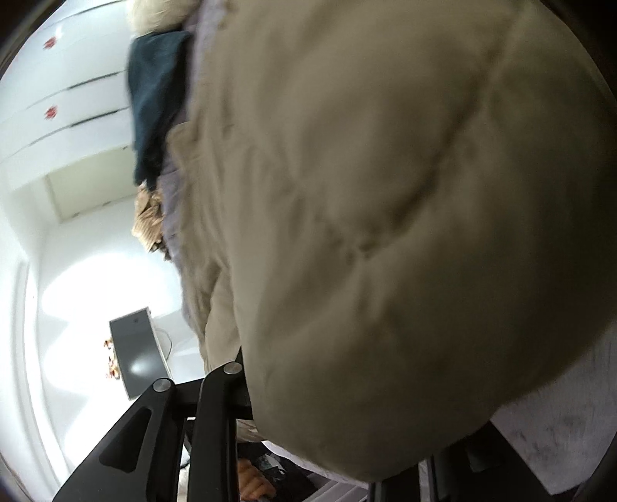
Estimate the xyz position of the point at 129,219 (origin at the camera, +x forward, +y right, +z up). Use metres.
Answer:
(2.168, -2.007, 0.500)

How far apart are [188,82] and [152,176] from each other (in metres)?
0.258

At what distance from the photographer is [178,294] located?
188.1cm

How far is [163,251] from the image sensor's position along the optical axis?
1.281 metres

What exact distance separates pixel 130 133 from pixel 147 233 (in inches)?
50.18

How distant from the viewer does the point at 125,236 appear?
202.3 centimetres

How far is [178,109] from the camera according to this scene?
0.413 meters

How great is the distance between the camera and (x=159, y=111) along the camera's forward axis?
1.250 ft

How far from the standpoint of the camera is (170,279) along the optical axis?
76.12 inches

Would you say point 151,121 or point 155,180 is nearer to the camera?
point 151,121

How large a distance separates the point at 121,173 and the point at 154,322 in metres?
1.695

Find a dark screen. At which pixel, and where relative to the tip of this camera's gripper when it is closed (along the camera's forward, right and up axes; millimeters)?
[135, 351], offset (1286, -1311, -662)

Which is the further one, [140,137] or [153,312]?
[153,312]

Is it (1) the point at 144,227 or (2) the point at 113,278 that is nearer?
(1) the point at 144,227

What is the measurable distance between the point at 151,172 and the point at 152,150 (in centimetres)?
6.7

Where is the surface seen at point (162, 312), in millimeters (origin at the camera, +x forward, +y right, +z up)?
(1737, -1204, -427)

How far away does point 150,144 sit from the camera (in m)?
0.423

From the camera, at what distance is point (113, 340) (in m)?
1.387
